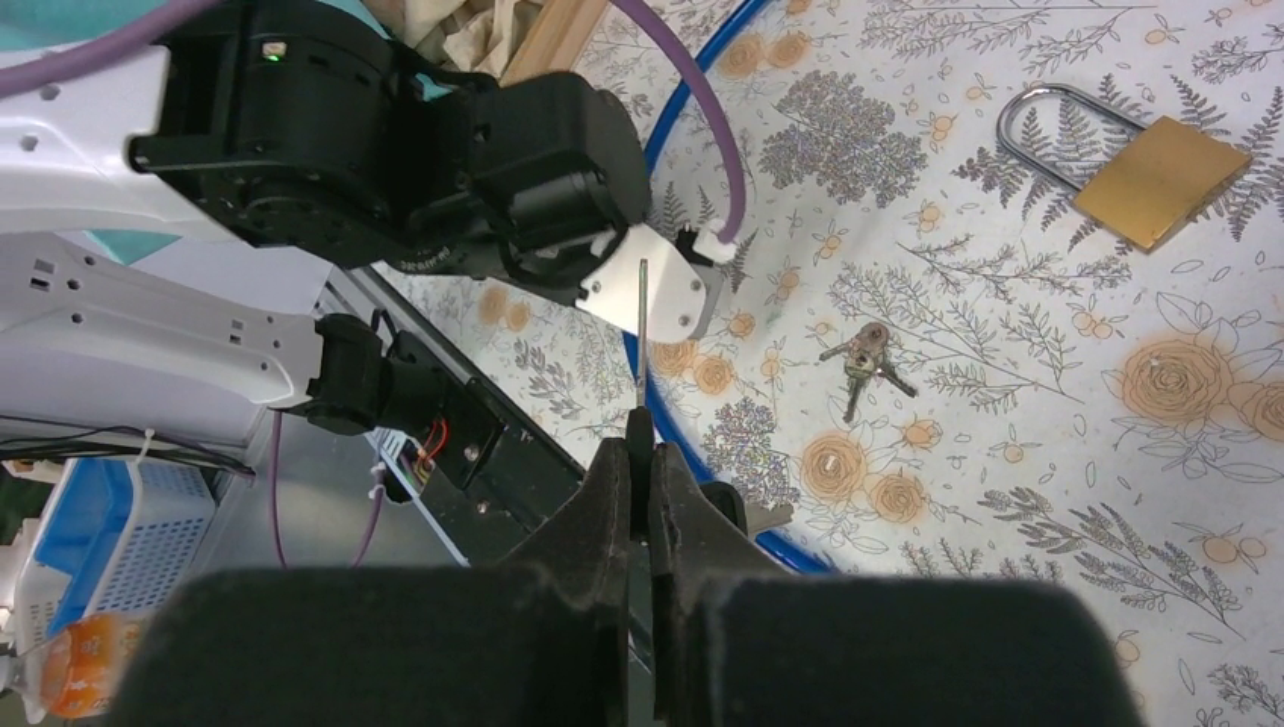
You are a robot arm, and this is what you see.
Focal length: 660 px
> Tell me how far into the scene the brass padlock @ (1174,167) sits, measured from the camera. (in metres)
Somewhere near 0.314 m.
